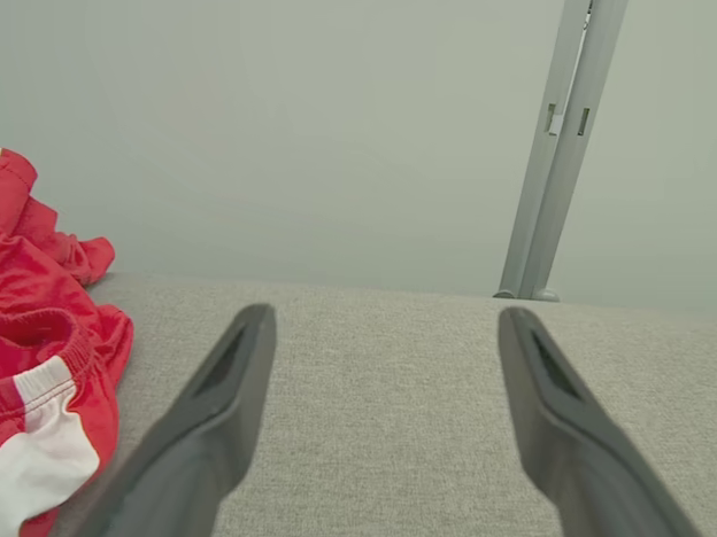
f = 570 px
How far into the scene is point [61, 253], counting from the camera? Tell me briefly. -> The camera's distance to point [61, 253] comes out to 39.9 cm.
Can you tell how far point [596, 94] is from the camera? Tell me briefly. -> The z-distance from the camera to point [596, 94] is 71.2 cm.
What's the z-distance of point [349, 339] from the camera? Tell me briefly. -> The picture puts point [349, 339] at a depth of 39.5 cm.
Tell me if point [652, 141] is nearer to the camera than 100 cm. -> Yes.
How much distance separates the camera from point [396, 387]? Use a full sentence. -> Relative to the camera, point [396, 387] sits at a depth of 34.3 cm.
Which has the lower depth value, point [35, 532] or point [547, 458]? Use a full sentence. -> From the camera's viewpoint, the closer of point [35, 532] and point [547, 458] is point [547, 458].
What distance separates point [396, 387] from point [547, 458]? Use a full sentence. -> In the real scene, point [396, 387] and point [547, 458] are separated by 26.7 cm, point to point.
